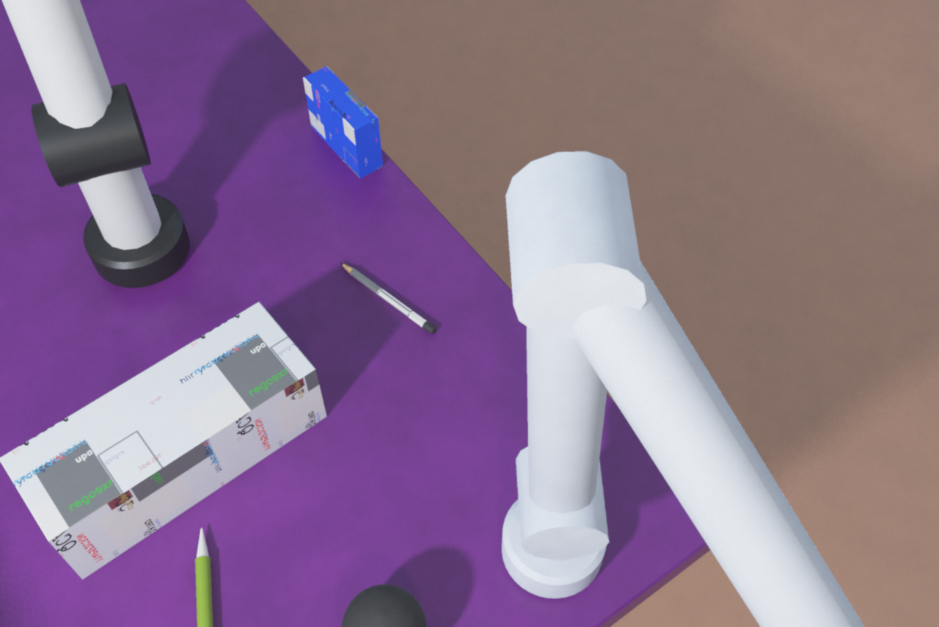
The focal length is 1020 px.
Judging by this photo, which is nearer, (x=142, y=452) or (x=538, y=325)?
(x=538, y=325)

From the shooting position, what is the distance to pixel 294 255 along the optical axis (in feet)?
2.946

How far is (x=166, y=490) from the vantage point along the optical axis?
72.5 cm

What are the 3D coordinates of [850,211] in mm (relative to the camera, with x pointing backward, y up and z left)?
(-2032, 202, -758)

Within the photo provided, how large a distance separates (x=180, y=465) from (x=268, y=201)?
0.302m

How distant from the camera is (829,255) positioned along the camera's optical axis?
1970mm

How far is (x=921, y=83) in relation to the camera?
7.347 feet

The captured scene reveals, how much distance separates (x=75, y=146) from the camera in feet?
2.459

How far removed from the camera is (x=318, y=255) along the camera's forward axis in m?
0.899

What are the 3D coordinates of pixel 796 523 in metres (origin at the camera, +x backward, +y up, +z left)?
(-0.476, -0.098, -0.152)

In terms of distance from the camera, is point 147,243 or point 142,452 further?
point 147,243

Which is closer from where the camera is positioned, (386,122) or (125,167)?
(125,167)

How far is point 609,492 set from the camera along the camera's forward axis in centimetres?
77.2

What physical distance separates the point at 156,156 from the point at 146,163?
19.1 cm

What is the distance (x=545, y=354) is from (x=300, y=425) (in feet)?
1.143

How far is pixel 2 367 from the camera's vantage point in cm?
83.3

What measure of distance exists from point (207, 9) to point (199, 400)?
0.529 metres

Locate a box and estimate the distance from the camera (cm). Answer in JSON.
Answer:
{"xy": [343, 122], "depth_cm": 90.6}
